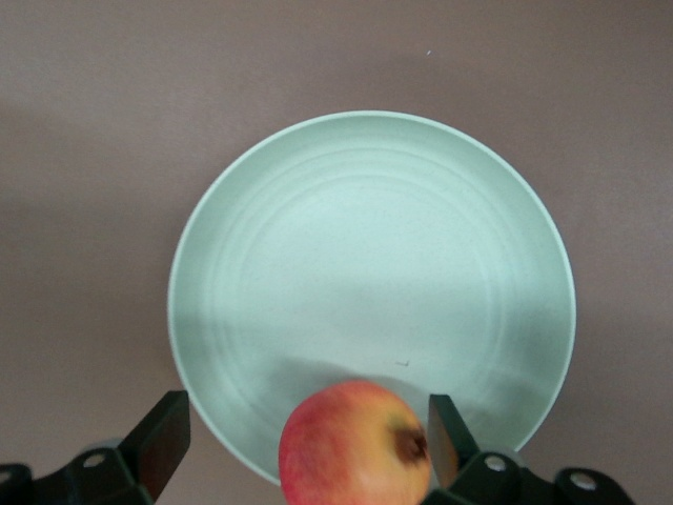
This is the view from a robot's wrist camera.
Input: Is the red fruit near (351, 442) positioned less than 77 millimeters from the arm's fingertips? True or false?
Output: true
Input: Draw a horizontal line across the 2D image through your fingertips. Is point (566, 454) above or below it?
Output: below
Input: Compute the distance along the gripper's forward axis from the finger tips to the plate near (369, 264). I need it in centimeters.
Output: 8.7 centimeters
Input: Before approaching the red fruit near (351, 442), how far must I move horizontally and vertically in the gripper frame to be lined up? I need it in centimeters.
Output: right 1.7 centimeters, down 2.9 centimeters
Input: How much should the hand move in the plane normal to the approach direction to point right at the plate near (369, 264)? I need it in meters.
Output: right 0.030 meters, up 0.044 meters
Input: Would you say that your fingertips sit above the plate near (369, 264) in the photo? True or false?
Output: false
